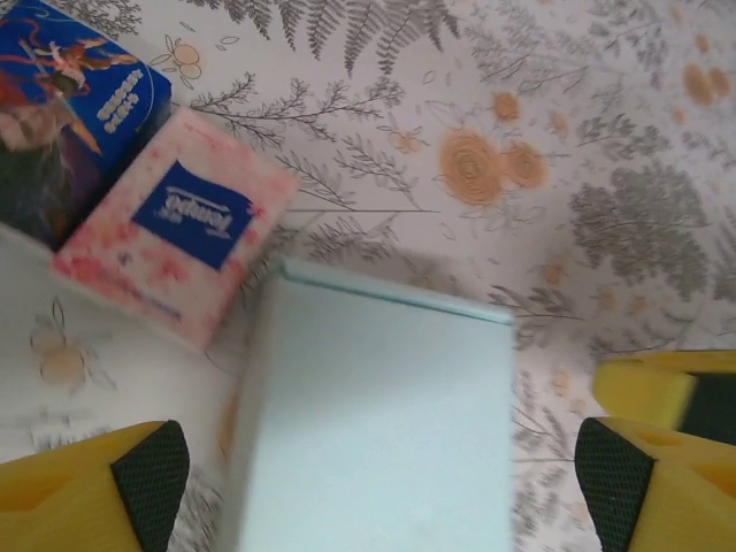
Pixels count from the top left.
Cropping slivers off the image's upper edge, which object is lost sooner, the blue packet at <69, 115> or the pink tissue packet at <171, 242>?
the blue packet
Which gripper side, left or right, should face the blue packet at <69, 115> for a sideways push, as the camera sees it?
left
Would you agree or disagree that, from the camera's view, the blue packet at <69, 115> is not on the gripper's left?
disagree
